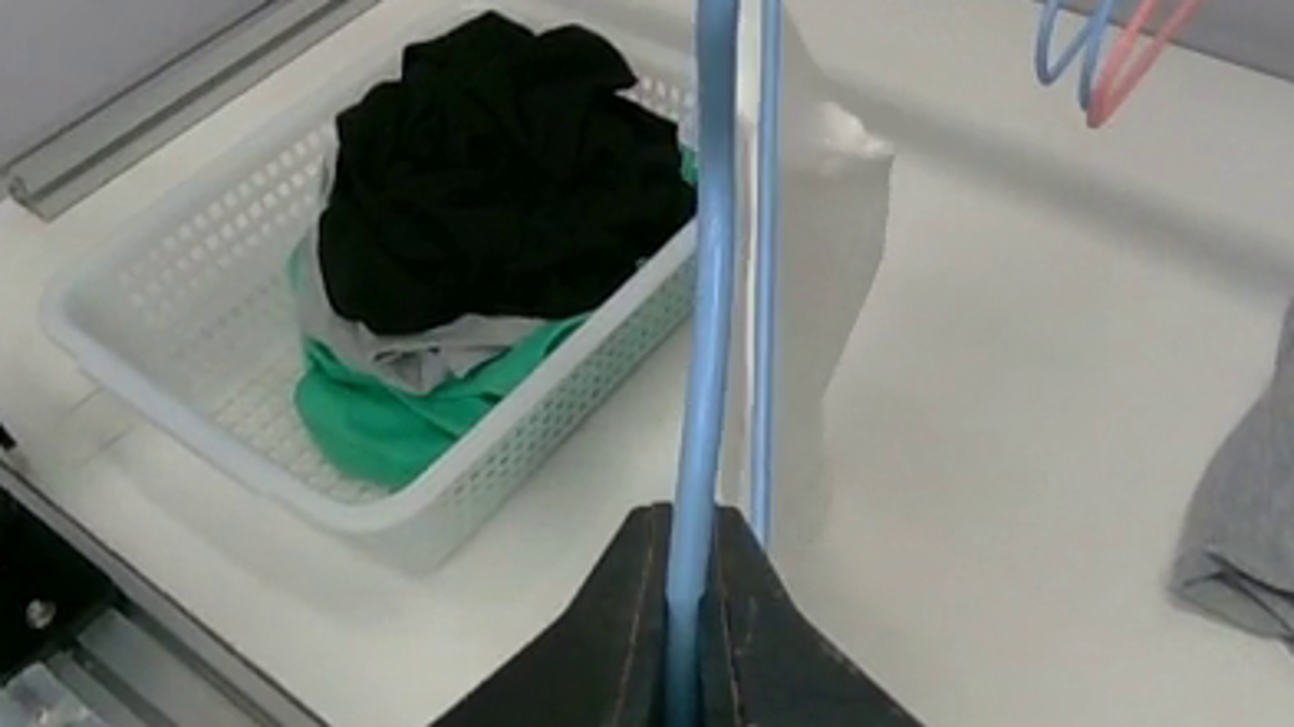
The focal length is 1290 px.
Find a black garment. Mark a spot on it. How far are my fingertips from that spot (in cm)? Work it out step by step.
Where the fingertips would meet: pixel (683, 533), depth ≈ 14.9 cm
Black garment: pixel (505, 185), depth ≈ 64.1 cm
Forward = object depth − fingertip depth = 64.1 − 14.9 = 49.2 cm
Right of the fingertips ≈ -9.3 cm
Down from the fingertips ≈ -11.5 cm
Distance = √(forward² + right² + down²) = √(49.2² + (-9.3)² + (-11.5)²) = 51.4 cm
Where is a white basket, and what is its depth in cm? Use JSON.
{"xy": [176, 314], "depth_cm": 70.1}
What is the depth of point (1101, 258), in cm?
75.9
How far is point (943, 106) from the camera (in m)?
0.866
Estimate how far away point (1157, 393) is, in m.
0.687
